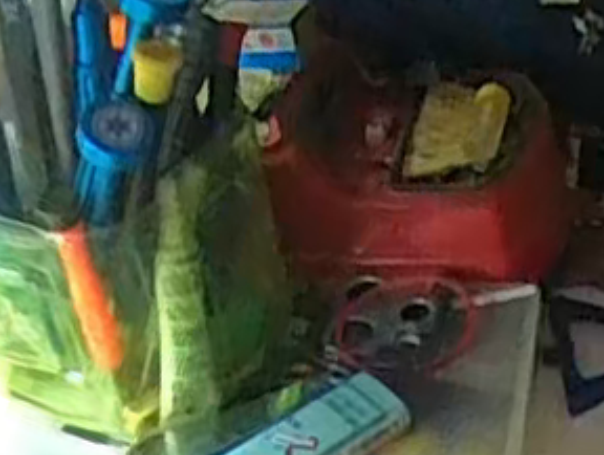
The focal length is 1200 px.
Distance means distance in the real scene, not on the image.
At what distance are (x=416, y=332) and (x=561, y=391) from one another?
5.1 cm

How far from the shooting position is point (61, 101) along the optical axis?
0.331 meters

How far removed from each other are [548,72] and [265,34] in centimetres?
10.5

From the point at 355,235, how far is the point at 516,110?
0.094 m

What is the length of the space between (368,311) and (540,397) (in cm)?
5.9

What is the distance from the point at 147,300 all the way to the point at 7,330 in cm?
4.6

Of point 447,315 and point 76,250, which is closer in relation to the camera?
point 76,250

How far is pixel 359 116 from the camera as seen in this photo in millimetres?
410

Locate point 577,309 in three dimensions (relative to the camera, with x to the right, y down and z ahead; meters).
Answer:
(0.092, 0.027, 0.396)

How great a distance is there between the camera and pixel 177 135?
1.024 feet

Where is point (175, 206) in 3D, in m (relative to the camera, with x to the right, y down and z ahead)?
(-0.032, -0.006, 0.315)

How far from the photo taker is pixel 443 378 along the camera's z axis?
0.351 m

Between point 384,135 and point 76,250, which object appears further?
point 384,135

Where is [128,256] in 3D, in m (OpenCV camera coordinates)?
(-0.044, 0.007, 0.311)

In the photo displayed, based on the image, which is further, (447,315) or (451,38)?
(451,38)

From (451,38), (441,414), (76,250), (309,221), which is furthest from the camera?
(451,38)

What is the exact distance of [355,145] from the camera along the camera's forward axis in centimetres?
40.2

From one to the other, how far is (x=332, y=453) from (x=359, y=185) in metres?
0.098

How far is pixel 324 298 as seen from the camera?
380 millimetres

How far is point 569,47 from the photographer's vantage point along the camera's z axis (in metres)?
0.425

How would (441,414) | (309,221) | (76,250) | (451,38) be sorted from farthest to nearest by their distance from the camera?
(451,38) → (309,221) → (441,414) → (76,250)

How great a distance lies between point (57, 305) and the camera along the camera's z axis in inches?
12.59

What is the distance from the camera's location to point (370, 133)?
0.409 meters
